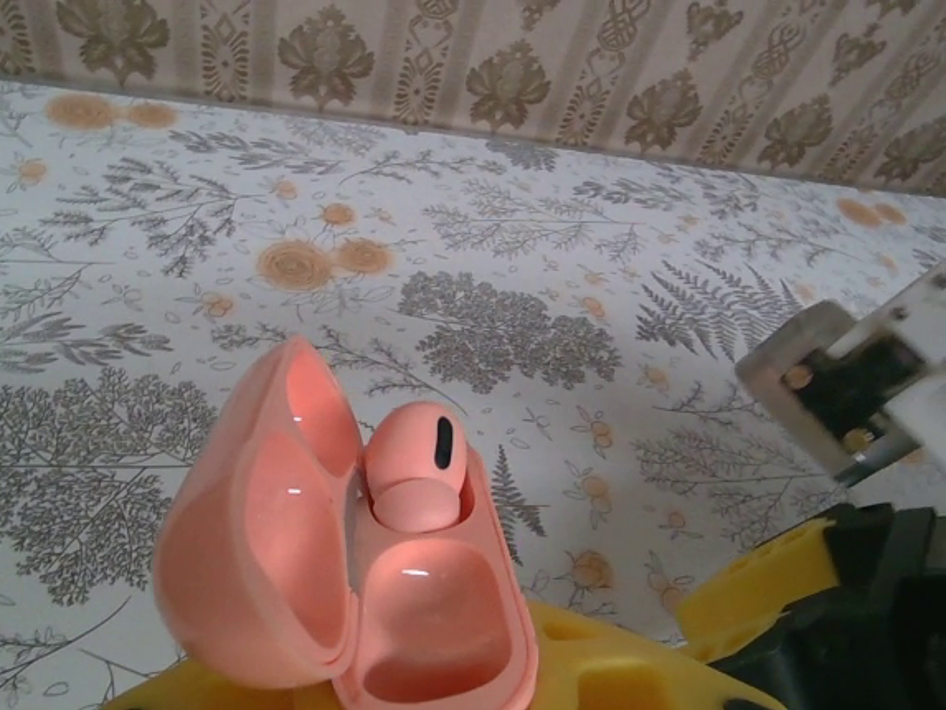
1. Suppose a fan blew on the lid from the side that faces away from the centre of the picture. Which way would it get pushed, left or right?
right
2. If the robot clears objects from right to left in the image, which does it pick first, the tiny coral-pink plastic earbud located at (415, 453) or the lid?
the tiny coral-pink plastic earbud
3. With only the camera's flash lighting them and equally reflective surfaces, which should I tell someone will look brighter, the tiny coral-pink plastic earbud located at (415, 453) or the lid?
the lid
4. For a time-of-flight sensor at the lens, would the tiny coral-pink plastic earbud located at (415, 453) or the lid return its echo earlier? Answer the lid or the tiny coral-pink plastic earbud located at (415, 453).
the lid
